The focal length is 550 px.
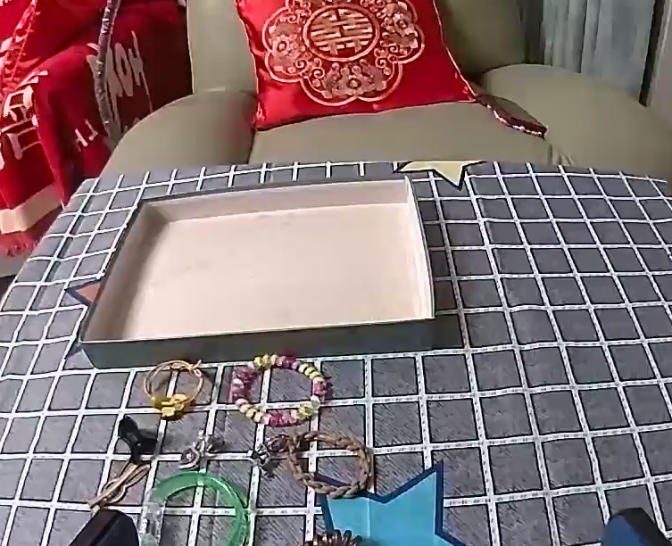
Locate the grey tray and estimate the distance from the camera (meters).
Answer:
[275,346], 0.420 meters

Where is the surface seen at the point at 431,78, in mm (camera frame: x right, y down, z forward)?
(175, -374, 993)

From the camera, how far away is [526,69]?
1.095m

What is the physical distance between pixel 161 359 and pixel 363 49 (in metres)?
0.779

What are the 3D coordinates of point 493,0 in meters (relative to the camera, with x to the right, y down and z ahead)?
(0.354, -0.654, 1.144)

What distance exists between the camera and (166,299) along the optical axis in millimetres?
494

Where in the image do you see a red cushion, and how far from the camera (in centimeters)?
(355,43), 99.8 centimeters

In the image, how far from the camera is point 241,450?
36.9 centimetres

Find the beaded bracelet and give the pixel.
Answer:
[282,389]

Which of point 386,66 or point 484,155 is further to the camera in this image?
point 386,66

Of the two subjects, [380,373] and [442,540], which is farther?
[380,373]

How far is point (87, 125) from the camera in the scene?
3.252 ft

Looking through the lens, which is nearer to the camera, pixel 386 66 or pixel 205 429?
pixel 205 429

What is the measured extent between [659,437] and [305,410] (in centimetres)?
26.4

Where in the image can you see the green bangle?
[197,524]

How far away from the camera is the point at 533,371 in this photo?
39.8cm

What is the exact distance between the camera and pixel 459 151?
0.828m

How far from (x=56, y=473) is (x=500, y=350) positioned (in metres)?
0.363

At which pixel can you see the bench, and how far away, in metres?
(561, 462), 0.336 metres

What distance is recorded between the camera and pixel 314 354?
0.426 meters

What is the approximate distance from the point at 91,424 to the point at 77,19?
3.699 feet

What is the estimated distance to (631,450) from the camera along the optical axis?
33.5 cm
